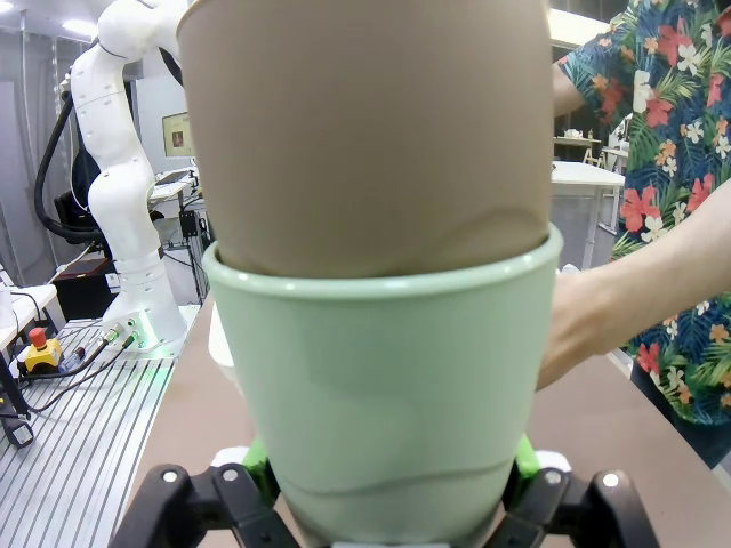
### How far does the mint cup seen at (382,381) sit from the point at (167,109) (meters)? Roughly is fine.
Approximately 6.50 meters.

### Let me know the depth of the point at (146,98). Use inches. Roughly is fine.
Approximately 208 inches.

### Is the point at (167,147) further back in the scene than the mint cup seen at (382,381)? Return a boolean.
True

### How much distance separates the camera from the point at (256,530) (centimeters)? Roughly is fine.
Approximately 8 centimeters.

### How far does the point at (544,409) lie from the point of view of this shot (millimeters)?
Approximately 428 millimeters.

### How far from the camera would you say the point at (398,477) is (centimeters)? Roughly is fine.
Approximately 8 centimeters.

